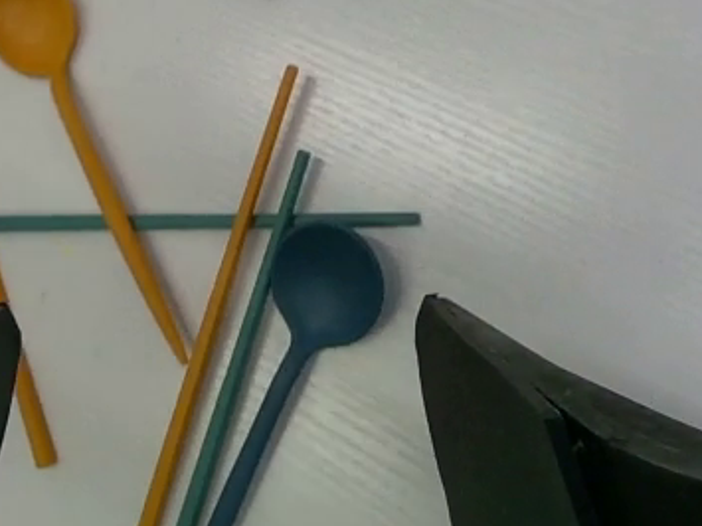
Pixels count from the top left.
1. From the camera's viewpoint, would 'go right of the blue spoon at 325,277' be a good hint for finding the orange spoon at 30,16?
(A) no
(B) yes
(A)
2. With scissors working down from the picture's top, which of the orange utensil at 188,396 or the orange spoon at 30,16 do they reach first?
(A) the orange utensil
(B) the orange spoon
(B)
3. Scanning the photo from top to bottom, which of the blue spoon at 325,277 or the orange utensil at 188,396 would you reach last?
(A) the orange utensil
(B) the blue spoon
(A)
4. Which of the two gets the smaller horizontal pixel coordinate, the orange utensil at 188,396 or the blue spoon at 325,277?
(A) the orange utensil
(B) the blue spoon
(A)
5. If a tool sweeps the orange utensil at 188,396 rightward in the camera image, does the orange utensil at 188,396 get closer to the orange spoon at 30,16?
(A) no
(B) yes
(A)
